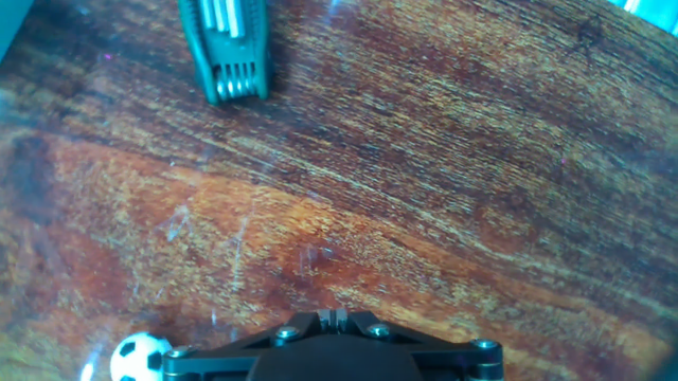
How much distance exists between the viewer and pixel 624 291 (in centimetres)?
33.1

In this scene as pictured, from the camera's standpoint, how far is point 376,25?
0.297 m

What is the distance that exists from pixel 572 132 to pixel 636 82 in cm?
5.5

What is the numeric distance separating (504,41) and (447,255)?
143 mm

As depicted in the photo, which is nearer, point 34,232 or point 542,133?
point 34,232

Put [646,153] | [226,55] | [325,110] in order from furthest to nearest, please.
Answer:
[646,153], [325,110], [226,55]

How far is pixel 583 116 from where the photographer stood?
31.7cm

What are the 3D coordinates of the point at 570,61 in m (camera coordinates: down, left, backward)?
(-0.081, -0.149, -0.313)

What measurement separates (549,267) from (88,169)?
0.299 meters

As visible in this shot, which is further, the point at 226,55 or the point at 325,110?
the point at 325,110

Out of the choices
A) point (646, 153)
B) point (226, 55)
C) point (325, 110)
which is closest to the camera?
point (226, 55)

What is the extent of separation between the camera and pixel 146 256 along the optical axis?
0.293 meters

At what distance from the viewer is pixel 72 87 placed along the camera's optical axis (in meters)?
0.280

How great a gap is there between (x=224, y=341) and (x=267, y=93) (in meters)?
0.157

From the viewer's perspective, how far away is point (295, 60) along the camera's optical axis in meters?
0.293

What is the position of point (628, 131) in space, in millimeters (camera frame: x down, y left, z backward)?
(-36, -192, -322)

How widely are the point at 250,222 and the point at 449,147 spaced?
13.6 centimetres

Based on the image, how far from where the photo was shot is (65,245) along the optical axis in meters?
0.287

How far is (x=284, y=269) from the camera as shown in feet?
0.997

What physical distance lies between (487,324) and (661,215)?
142 mm

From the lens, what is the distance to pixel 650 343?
1.105ft

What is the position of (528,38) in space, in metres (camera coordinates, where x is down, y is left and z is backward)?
(-0.095, -0.119, -0.309)

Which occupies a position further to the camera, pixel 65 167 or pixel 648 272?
pixel 648 272
